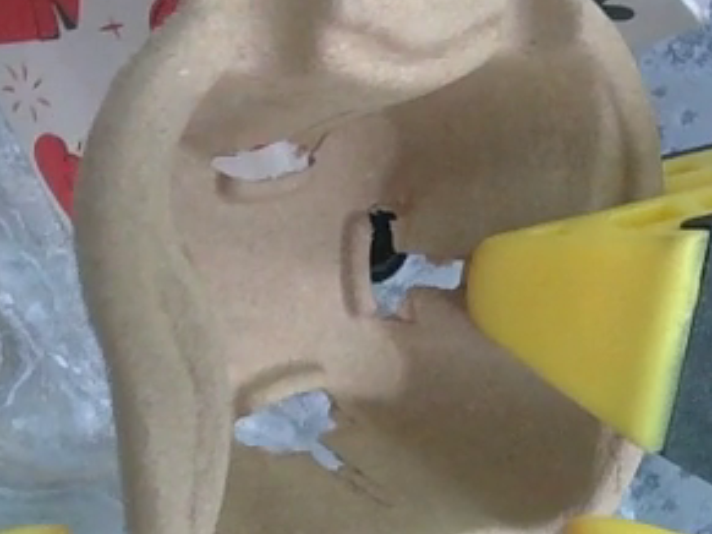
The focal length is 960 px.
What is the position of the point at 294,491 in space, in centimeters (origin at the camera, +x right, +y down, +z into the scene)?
(-1.0, 3.6, 15.9)

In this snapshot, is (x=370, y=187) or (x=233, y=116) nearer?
(x=233, y=116)

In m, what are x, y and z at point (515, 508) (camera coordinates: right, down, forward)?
(0.025, 0.038, 0.157)

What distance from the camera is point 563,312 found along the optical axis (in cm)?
15.2

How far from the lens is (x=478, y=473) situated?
0.541 feet

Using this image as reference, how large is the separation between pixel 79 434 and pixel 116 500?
3.1cm

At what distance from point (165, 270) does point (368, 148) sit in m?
0.08

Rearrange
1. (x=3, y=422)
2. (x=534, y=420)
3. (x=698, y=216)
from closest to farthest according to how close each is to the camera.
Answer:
1. (x=698, y=216)
2. (x=534, y=420)
3. (x=3, y=422)

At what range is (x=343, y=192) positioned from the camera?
17.5 centimetres

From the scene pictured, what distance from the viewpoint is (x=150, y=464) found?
10.8 cm

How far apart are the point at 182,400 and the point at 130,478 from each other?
1.1cm

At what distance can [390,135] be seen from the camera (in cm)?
17.7

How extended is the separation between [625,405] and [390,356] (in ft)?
0.17

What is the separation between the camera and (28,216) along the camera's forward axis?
38.4 centimetres

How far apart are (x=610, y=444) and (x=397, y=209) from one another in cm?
5.5

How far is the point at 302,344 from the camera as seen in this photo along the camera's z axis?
0.17 m

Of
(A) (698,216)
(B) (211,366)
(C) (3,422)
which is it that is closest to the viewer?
(B) (211,366)

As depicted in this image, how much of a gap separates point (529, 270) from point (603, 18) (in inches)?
1.67

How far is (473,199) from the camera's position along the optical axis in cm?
17.3

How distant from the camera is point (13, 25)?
36.1cm

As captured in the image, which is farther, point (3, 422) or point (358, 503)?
point (3, 422)

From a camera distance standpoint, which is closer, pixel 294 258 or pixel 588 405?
pixel 588 405

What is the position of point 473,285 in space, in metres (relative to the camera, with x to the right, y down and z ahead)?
(0.020, 0.003, 0.165)
